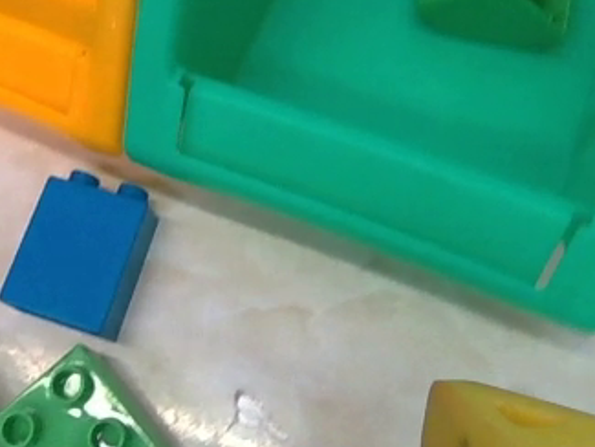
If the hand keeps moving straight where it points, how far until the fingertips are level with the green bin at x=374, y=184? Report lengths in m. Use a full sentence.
Projected onto the approach axis, the distance from the fingertips to the green bin at x=374, y=184 comes to 0.076 meters.
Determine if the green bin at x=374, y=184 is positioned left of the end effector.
Nope.
